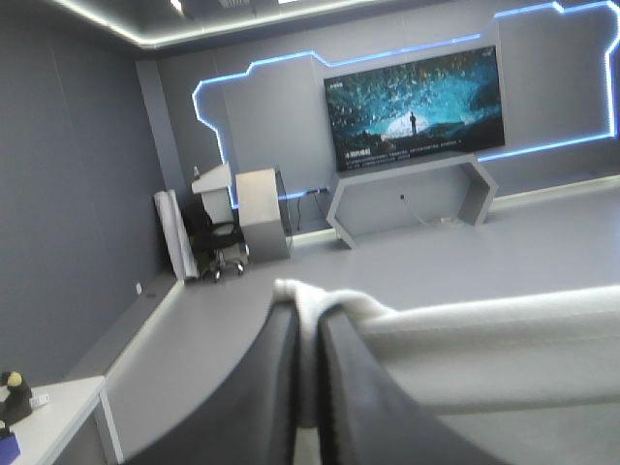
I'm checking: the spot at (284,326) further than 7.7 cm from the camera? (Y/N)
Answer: Y
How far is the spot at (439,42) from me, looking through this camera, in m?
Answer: ~3.849 m
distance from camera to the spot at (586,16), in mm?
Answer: ~3505 mm
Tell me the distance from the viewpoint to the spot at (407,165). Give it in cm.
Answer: ~416.6 cm
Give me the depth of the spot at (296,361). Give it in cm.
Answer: ~10.3 cm
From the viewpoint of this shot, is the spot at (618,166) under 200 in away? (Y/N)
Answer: Y
